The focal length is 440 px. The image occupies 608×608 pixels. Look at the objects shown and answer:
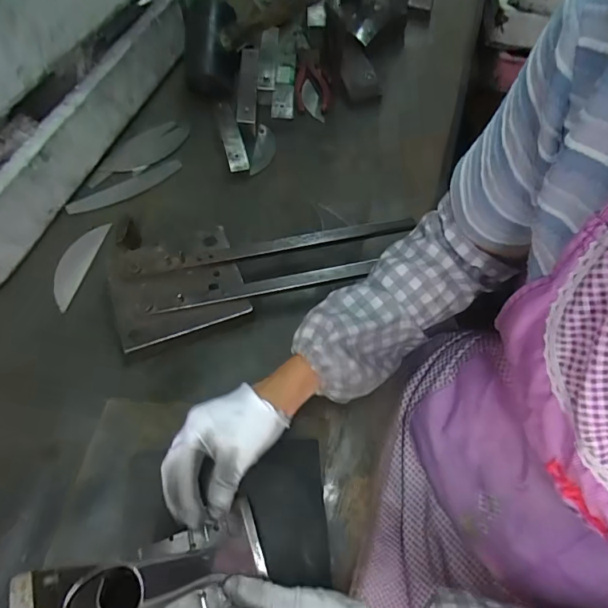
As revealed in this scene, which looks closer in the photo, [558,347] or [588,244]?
[588,244]

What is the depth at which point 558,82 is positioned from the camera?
0.777ft

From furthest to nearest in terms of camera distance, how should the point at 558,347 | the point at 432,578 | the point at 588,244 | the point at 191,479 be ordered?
the point at 432,578, the point at 191,479, the point at 558,347, the point at 588,244

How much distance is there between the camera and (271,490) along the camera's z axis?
41.0cm

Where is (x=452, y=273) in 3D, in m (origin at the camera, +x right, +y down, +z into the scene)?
(0.137, -0.028, 0.403)

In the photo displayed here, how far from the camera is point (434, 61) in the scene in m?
0.908

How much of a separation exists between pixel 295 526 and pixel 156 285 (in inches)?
10.99

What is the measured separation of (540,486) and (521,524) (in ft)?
0.135

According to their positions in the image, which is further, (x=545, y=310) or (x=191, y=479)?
(x=191, y=479)

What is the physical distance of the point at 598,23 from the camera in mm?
212

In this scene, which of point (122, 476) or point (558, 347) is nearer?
point (558, 347)

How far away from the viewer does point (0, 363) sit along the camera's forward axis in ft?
1.498

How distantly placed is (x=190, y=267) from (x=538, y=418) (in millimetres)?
364

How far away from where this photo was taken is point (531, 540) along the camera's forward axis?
0.363m

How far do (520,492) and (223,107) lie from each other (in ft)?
1.911

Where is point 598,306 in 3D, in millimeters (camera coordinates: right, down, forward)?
(159, 1, 237)

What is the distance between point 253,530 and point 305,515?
5.0 cm

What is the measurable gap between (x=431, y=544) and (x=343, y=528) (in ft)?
0.442

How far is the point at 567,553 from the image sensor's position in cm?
35.0

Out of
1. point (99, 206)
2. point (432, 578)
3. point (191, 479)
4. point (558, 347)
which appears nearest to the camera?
point (558, 347)

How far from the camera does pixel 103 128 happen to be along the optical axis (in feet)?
1.930

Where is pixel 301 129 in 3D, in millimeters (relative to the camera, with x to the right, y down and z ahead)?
(-4, -260, 651)

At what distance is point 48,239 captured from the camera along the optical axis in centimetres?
54.5
